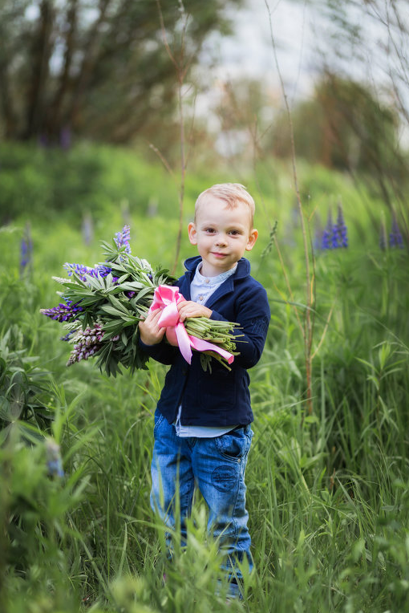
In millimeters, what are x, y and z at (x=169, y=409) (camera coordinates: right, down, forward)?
(-127, 375, 1936)

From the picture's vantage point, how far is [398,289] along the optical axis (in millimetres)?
3732

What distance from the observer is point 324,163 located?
6.41 metres

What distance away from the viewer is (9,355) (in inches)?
88.8

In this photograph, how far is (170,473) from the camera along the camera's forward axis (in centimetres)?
196

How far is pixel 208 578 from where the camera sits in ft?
5.04

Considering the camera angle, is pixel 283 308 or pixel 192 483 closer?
pixel 192 483

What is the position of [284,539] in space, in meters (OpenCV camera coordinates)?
(0.30, 0.86, 1.98)

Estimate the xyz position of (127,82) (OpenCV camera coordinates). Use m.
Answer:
(-1.49, -4.31, 10.14)

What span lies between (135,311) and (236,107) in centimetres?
238

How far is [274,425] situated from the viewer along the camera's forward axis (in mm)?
2509

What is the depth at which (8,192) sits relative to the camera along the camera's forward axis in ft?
24.3

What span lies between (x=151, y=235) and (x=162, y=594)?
14.0 feet

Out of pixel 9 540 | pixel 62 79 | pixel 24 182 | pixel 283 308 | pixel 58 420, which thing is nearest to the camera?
pixel 58 420

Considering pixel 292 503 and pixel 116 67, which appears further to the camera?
pixel 116 67

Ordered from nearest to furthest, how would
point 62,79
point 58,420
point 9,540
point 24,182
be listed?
point 58,420
point 9,540
point 24,182
point 62,79

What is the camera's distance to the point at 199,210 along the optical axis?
1.90m

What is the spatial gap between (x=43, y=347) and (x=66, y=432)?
2.89ft

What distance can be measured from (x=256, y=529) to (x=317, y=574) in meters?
0.40

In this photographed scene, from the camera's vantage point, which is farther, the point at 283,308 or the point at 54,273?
the point at 54,273

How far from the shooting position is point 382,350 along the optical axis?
256 cm

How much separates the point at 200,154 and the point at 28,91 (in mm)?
3884

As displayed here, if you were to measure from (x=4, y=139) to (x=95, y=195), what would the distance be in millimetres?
3017
